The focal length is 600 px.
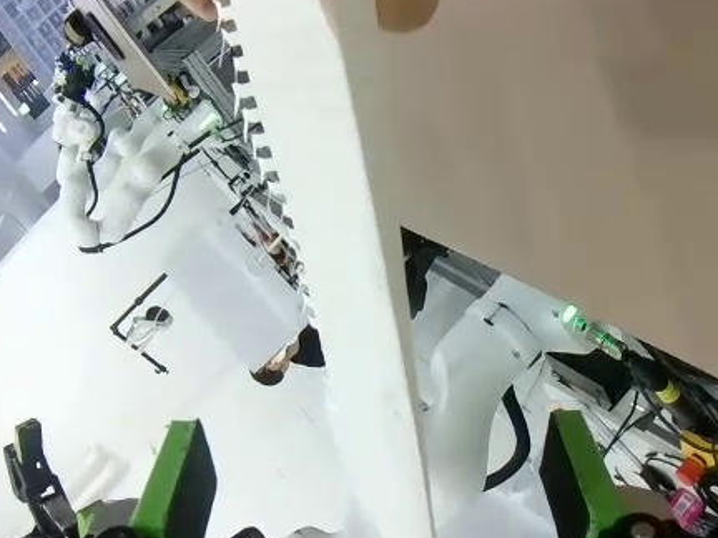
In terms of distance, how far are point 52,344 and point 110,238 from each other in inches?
29.02

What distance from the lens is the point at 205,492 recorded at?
0.13m

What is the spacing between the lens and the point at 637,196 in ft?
1.11

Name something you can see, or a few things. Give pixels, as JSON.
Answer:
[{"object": "paper", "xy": [339, 205]}]

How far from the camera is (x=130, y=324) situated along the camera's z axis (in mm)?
2468

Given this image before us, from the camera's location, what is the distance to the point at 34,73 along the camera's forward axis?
3682 millimetres

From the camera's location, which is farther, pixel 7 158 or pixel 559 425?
pixel 7 158

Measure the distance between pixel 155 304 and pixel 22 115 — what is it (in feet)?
7.50

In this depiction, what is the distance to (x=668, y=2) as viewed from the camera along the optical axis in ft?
0.70

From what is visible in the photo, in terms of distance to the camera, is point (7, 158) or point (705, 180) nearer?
point (705, 180)

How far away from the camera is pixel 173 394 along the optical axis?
2.54 m

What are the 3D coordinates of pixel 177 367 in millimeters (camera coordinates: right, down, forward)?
(-794, 421, 2523)

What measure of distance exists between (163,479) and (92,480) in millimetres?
2929

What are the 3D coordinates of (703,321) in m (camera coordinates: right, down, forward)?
(0.238, 0.036, 0.371)

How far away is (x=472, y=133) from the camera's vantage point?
0.46 metres

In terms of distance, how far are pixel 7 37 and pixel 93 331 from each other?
2540 millimetres

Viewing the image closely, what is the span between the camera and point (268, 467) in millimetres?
2565

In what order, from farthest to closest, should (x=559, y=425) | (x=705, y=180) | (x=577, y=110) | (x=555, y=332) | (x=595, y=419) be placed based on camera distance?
(x=595, y=419) → (x=555, y=332) → (x=577, y=110) → (x=705, y=180) → (x=559, y=425)
